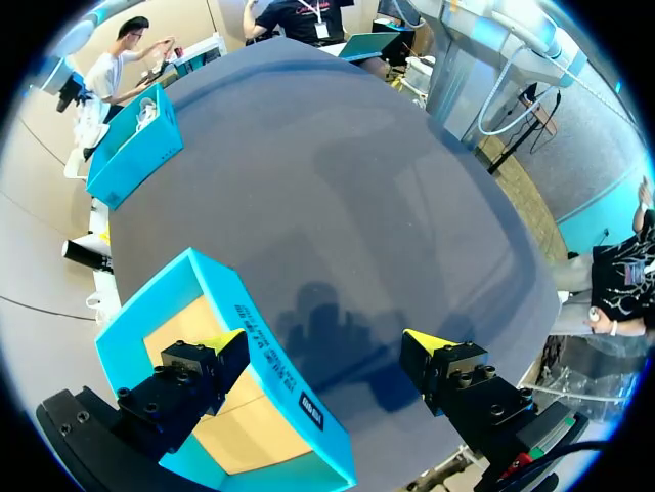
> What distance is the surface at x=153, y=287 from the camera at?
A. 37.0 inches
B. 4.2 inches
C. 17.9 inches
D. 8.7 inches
D.
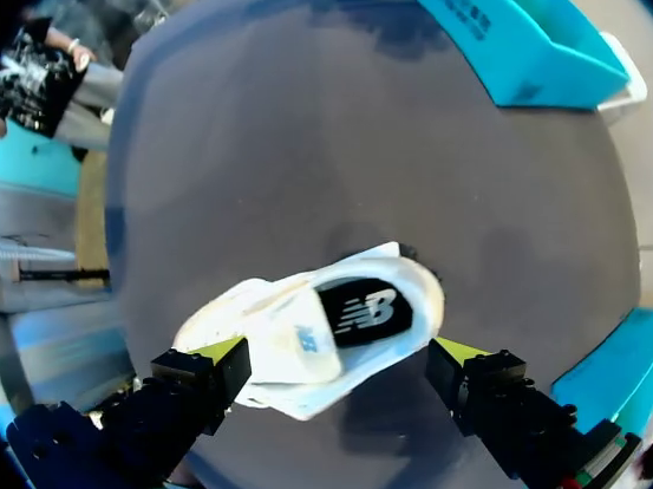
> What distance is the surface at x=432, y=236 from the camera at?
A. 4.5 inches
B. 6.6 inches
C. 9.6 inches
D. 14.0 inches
C.
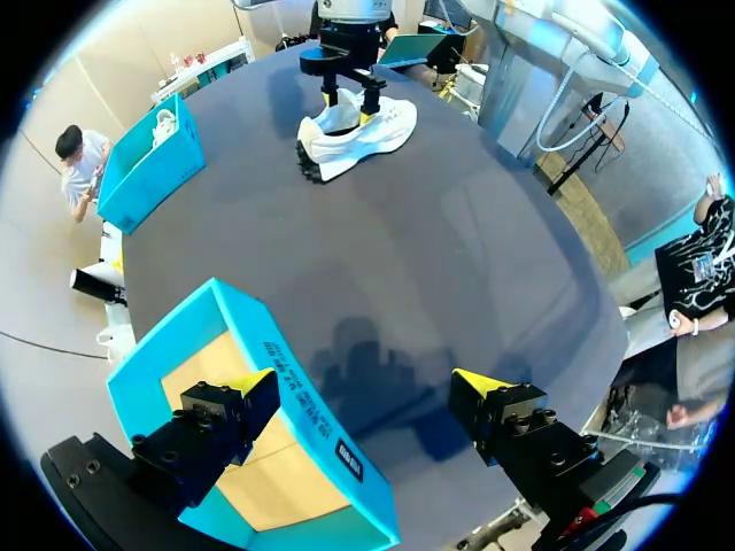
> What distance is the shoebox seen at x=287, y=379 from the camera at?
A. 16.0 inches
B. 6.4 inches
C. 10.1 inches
C.
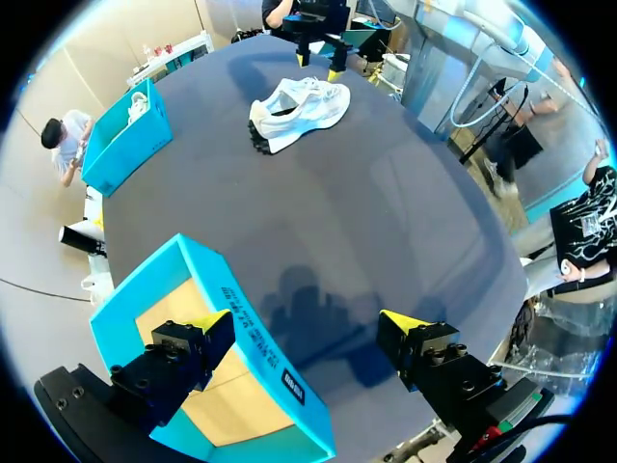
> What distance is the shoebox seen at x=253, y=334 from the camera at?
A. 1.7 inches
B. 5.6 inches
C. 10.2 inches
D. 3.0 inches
C.
